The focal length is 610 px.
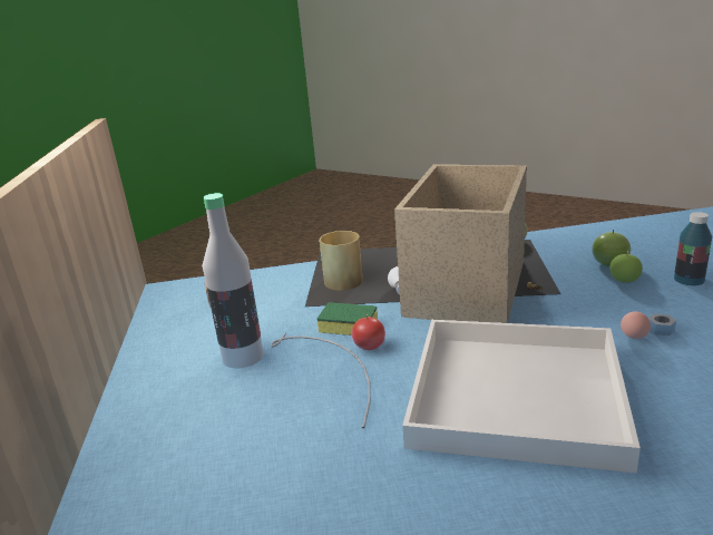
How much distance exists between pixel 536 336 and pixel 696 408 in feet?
0.852

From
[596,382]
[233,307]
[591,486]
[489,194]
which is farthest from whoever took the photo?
[489,194]

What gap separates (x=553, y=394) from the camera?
914 millimetres

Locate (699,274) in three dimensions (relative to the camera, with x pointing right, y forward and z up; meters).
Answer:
(0.669, 1.182, -0.014)

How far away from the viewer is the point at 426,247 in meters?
1.093

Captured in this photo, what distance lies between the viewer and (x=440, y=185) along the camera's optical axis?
133.8cm

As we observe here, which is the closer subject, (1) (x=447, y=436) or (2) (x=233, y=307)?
(1) (x=447, y=436)

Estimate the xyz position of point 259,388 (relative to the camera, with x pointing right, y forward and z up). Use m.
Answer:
(-0.160, 0.996, -0.199)

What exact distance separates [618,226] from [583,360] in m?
0.636

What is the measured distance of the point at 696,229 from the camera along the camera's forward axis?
45.52 inches

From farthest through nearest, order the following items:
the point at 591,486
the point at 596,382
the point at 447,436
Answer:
the point at 596,382 → the point at 447,436 → the point at 591,486

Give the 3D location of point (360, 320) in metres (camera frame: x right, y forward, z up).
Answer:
(0.007, 1.066, -0.093)

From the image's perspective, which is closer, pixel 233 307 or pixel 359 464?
pixel 359 464

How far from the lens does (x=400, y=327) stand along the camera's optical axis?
1.139 m

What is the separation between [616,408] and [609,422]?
0.121 ft

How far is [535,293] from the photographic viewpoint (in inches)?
47.78

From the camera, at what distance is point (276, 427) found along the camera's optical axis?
900 mm

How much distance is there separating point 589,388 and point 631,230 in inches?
27.32

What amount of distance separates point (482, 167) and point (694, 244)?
1.424 ft

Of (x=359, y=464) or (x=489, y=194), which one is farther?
(x=489, y=194)

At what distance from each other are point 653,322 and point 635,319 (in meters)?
0.053

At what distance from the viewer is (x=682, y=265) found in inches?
46.87

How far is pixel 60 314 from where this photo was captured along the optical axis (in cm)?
88.5
